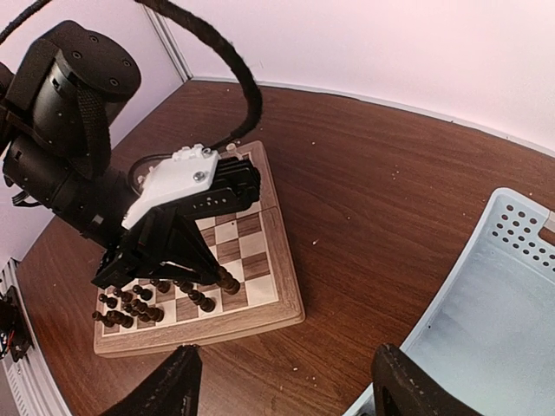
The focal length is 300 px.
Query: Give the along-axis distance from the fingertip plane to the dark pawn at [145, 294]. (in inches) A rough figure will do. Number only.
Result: 8
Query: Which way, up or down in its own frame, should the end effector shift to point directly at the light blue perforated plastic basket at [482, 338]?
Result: down
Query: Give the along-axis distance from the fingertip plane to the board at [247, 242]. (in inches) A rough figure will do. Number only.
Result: 9
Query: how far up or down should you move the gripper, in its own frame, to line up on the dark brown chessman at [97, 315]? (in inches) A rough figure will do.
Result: 6 down
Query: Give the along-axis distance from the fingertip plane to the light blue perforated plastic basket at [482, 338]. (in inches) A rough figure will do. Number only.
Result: 4
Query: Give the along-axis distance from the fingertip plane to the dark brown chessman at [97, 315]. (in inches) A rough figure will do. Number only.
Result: 6
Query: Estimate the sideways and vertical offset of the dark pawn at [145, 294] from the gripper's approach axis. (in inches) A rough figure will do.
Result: 7 to the left, 6 down
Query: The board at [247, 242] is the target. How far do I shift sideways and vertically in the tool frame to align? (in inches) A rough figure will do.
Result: 2 to the left, 4 down
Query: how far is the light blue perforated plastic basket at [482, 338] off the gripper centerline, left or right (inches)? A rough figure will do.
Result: 8 to the right
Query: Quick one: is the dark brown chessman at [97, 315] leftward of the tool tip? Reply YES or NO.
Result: YES
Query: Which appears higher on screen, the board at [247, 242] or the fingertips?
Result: the board at [247, 242]
